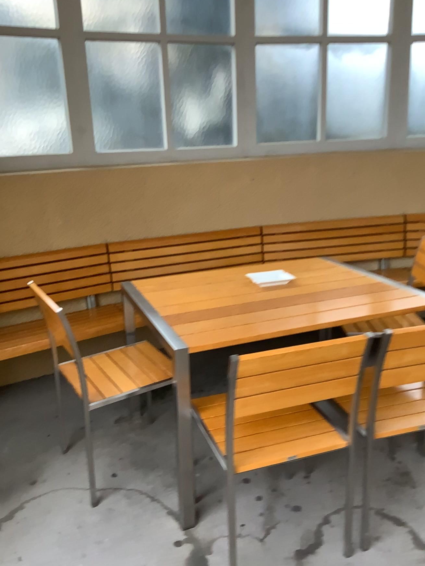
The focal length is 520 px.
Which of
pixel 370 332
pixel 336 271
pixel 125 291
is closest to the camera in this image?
pixel 370 332

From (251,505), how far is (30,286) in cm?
125

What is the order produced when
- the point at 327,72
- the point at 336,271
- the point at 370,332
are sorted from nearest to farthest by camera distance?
the point at 370,332 → the point at 336,271 → the point at 327,72

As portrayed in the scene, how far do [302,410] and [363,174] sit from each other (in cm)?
233

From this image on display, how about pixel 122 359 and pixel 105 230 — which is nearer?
pixel 122 359

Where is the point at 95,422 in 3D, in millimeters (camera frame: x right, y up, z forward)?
(-589, -705, 2609)

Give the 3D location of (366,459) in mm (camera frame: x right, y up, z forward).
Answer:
(543, -624, 1843)

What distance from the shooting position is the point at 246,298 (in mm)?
2204

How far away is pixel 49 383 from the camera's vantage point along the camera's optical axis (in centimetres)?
309

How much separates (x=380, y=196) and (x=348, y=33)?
115 cm

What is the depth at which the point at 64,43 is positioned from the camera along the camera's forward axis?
9.74ft

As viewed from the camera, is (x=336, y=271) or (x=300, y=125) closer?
(x=336, y=271)

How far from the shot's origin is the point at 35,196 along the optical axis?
2938 millimetres

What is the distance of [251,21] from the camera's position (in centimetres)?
336

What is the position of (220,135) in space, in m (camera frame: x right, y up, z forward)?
(0.05, 1.02, 3.56)

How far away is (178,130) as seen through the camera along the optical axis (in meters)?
3.45

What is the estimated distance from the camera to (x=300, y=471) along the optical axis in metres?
2.25

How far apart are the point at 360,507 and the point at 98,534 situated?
1.00 m

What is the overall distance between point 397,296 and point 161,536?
135 cm

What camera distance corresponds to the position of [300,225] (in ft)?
11.9

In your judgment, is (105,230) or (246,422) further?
(105,230)

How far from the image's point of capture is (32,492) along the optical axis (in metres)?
2.14

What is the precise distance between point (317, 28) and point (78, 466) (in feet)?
10.2
